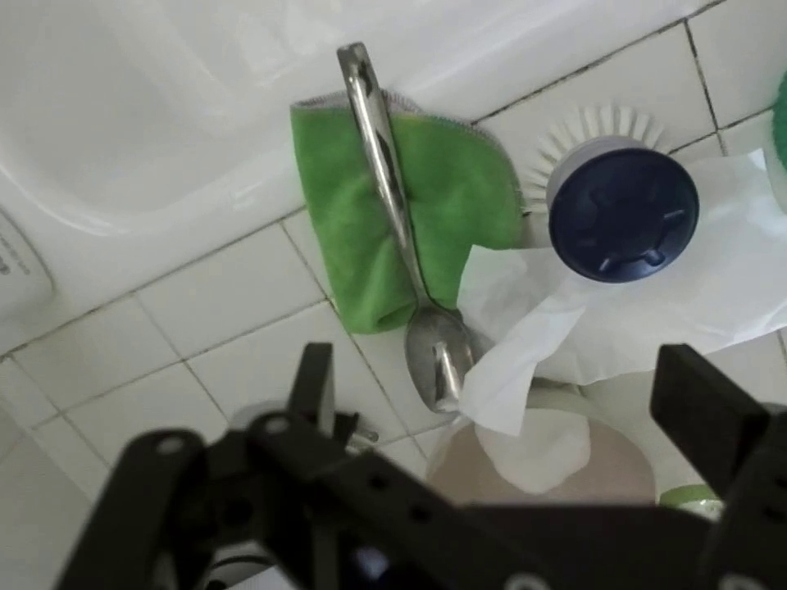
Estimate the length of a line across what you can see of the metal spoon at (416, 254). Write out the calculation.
Real size ≈ 17.8 cm
Opposite edges: (378, 84), (452, 411)
Size in the image = √((452 − 378)² + (411 − 84)²) = 335 px
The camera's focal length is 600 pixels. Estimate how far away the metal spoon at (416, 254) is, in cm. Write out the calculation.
Depth = focal length × real size / size in the image = 600 × 17.8 / 335 = 31.9 cm
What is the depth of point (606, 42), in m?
0.277
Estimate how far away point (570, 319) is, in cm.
28.3
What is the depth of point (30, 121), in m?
0.361
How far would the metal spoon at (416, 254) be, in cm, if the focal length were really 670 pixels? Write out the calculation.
Depth = focal length × real size / size in the image = 670 × 17.8 / 335 = 35.6 cm
